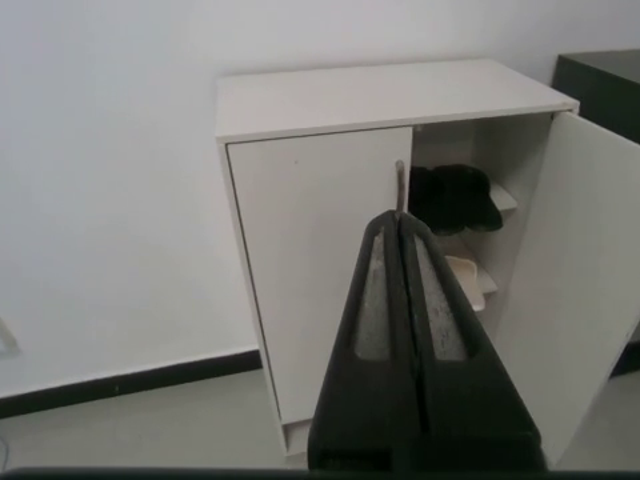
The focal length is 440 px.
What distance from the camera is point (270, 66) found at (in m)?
0.675

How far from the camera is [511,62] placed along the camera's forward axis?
28.62 inches

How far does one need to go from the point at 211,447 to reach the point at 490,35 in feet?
3.045

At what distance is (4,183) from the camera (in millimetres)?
722

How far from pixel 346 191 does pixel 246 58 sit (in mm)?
290

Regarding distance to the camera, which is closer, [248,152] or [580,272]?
[248,152]

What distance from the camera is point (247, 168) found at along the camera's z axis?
0.483 meters

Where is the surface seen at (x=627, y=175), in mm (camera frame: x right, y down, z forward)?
(345, -73, 466)

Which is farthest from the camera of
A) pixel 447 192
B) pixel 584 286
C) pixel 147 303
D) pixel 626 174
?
pixel 147 303

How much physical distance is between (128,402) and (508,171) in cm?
91.9

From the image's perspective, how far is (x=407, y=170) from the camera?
52.7 centimetres

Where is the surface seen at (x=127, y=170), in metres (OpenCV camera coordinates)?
(-0.305, -0.112, 0.737)

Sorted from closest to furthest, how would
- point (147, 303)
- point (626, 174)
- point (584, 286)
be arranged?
point (626, 174)
point (584, 286)
point (147, 303)

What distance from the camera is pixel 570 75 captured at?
0.715 metres

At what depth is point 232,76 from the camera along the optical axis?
66.5 cm

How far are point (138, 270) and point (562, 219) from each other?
0.723 meters

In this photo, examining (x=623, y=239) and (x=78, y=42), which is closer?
(x=623, y=239)

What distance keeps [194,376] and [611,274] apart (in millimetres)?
862

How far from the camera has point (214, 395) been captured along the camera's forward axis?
3.307 ft

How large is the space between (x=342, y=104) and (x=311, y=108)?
0.123ft

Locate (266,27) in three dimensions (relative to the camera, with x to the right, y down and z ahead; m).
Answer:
(-0.076, -0.306, 0.648)

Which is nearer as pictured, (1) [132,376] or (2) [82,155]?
(2) [82,155]

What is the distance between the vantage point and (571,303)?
590 millimetres
